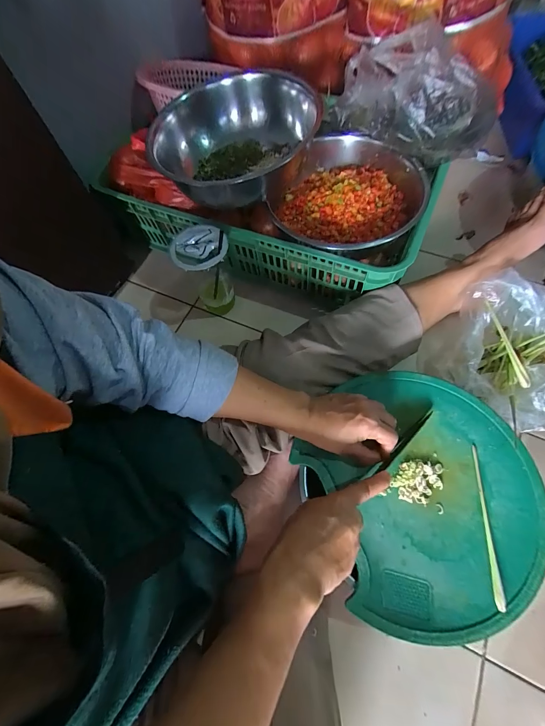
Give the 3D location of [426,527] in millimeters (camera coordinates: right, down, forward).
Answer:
(182, 194, 361)

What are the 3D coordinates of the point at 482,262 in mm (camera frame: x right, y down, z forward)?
(322, -154, 468)

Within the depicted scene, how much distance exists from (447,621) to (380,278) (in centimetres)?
42.1

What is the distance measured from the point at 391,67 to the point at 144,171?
0.396 metres

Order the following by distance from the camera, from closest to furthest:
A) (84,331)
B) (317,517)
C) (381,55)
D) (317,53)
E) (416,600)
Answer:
(84,331), (317,517), (416,600), (381,55), (317,53)

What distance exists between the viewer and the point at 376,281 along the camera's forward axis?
466mm

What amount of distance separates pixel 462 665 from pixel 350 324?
44.3cm

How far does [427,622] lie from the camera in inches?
12.63

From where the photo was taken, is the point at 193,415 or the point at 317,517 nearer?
the point at 317,517

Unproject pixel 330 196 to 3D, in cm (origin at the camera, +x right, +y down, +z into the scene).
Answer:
(9.2, -26.4, 48.4)

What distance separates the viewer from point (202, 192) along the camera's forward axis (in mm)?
421

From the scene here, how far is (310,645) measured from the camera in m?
0.346

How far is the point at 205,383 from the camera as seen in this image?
0.315 meters

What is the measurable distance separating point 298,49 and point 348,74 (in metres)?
0.137

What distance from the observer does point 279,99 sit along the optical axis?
515mm

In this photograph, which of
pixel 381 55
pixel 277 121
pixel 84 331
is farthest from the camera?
pixel 277 121

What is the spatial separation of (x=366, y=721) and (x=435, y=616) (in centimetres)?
15.9

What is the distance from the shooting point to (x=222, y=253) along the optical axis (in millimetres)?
458

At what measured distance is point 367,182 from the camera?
496 millimetres

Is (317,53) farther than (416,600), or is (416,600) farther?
(317,53)

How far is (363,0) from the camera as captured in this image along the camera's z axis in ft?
1.525

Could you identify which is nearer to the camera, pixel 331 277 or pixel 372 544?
pixel 372 544

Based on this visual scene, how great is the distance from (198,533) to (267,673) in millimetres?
156
